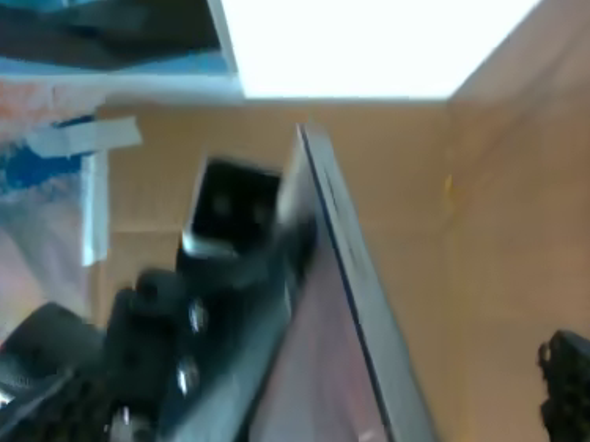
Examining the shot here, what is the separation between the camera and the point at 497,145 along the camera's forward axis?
0.658 metres

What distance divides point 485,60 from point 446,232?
0.955 ft

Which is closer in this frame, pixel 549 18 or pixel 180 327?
pixel 180 327

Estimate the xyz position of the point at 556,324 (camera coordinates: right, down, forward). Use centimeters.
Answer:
(26.9, 10.6, 52.1)

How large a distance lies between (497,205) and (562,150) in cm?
16.8

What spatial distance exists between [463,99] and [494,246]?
9.79 inches

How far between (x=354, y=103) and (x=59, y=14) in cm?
46.7

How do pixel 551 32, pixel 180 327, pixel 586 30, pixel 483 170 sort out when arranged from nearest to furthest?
pixel 180 327 < pixel 586 30 < pixel 551 32 < pixel 483 170

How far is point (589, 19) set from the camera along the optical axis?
45.1 centimetres

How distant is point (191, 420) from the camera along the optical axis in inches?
5.66

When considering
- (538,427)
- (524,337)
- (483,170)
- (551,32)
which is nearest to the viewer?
(538,427)

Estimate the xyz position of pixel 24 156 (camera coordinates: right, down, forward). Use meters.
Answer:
(-0.393, -0.094, 0.744)

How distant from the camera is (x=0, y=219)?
0.733 metres

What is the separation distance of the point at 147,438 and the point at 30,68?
742mm

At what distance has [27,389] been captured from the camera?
22.1cm

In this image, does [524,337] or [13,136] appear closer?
[524,337]

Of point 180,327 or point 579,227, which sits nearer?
point 180,327

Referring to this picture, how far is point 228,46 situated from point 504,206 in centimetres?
42.3

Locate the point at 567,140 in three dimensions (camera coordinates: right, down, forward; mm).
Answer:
(269, -79, 494)

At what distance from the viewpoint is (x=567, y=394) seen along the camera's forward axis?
7.7cm

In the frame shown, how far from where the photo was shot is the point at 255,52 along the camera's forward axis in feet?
2.332

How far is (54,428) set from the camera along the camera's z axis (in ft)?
0.258

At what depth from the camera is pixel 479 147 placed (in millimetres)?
728
